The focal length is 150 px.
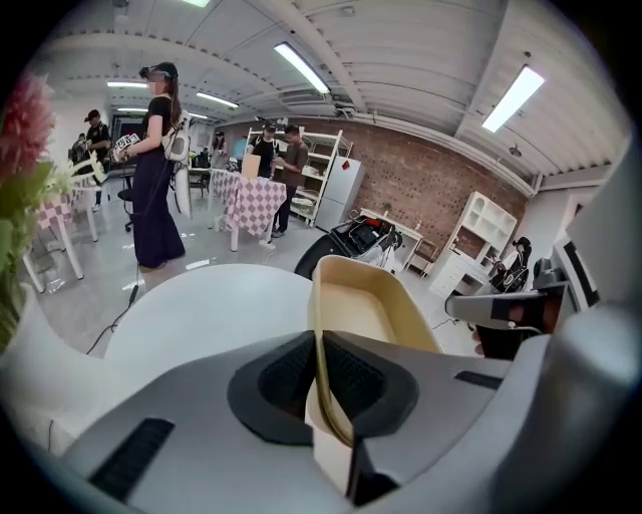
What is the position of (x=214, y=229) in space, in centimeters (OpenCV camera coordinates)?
(-131.8, -35.8, 178.1)

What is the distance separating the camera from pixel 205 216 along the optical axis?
2.020 meters

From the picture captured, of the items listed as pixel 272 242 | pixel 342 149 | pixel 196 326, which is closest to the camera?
pixel 196 326

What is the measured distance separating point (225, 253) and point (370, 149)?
3.231 m

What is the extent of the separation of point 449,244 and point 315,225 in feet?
8.545

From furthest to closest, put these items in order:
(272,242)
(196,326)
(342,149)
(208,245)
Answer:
(342,149), (272,242), (208,245), (196,326)

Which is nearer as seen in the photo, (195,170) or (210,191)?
(210,191)

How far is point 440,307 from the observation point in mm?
1774

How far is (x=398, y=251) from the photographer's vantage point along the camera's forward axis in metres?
2.574

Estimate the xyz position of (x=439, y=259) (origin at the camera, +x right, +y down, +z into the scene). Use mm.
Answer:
(2312, 57, 2326)

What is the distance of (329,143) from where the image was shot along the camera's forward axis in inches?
110.76

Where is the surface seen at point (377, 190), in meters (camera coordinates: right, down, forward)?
(1.285, -1.342, 2.798)

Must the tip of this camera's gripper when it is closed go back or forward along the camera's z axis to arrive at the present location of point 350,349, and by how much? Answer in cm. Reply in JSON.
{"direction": "back", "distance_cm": 3.8}

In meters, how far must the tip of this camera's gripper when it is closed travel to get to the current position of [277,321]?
0.208

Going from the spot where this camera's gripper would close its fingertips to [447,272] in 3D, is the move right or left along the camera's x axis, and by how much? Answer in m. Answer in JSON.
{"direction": "right", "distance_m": 2.152}

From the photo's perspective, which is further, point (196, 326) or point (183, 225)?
point (183, 225)

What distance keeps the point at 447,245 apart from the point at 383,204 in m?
1.457

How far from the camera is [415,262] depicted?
2695 millimetres

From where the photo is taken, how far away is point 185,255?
1.206 meters

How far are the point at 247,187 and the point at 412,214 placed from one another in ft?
9.300

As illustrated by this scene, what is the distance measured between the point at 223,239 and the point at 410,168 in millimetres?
3343

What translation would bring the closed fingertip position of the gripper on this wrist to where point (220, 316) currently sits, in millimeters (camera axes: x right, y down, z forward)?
(-187, 62, 141)

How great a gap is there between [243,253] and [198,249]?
48.1 centimetres

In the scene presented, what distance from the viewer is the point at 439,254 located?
243.8cm

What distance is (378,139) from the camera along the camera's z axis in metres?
2.482

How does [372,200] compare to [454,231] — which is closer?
[454,231]

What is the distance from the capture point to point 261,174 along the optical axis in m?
1.892
